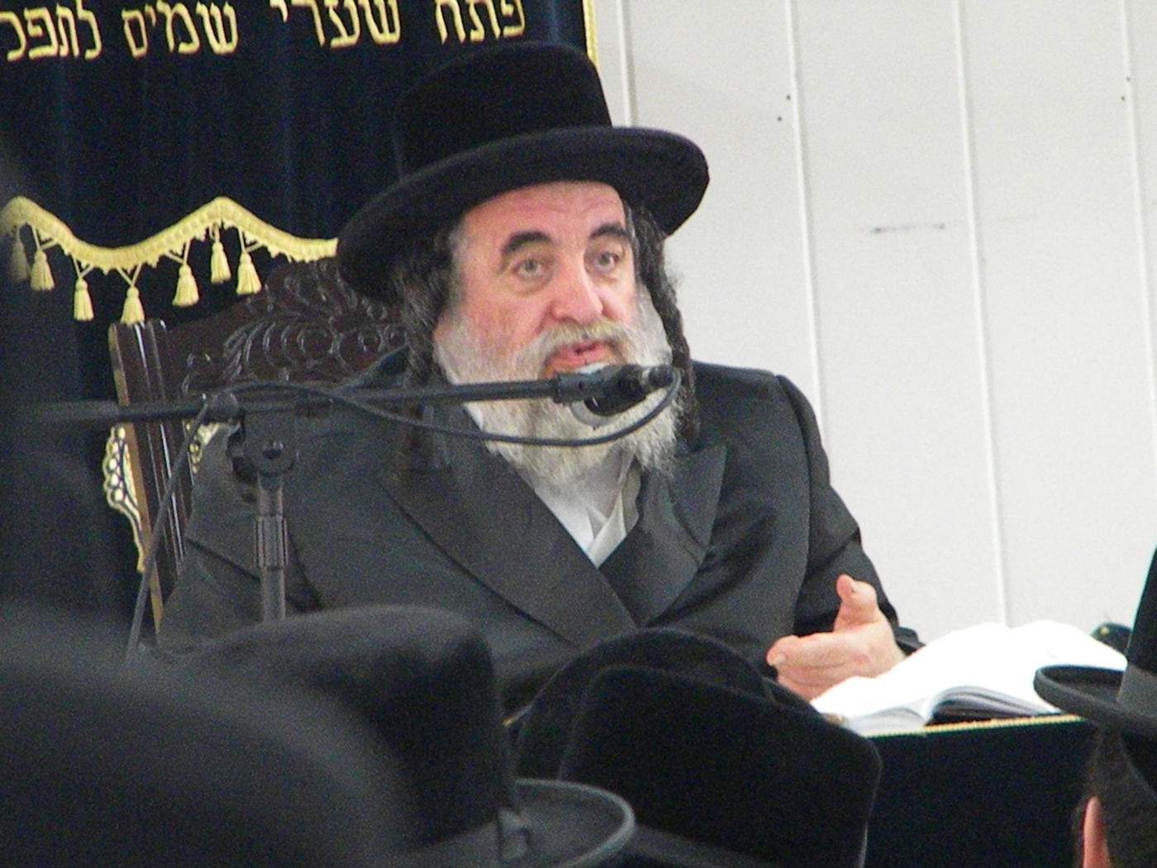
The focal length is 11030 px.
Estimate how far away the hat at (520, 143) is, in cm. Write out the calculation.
Edges: (338, 241), (706, 157)
Actual size across the line of sight: about 31.5 cm
Size in pixels = sqrt((706 - 338)^2 + (241 - 157)^2) = 377 px
Distance from the camera = focal length * actual size / size in pixels = 11030 * 31.5 / 377 = 921.6 cm
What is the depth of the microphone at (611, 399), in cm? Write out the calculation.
Edges: (560, 402), (678, 371)
Actual size across the line of sight: about 9.9 cm
Size in pixels = sqrt((678 - 560)^2 + (402 - 371)^2) = 122 px
Distance from the camera = focal length * actual size / size in pixels = 11030 * 9.9 / 122 = 895.1 cm
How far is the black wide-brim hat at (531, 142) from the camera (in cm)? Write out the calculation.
Edges: (337, 251), (708, 165)
Actual size across the line of sight: about 31.7 cm
Size in pixels = sqrt((708 - 337)^2 + (251 - 165)^2) = 381 px
Distance from the camera = focal length * actual size / size in pixels = 11030 * 31.7 / 381 = 917.7 cm
